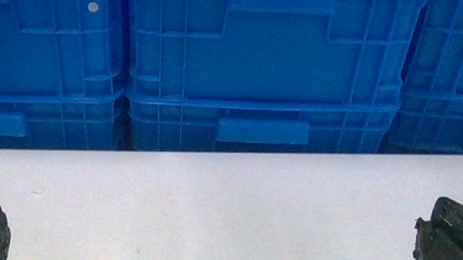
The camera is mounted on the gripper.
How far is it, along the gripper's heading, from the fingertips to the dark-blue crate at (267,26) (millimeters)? about 413 mm
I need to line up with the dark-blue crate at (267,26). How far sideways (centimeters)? right by 8.9 cm
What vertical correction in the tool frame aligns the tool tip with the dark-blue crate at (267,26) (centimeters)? down by 11.6 cm
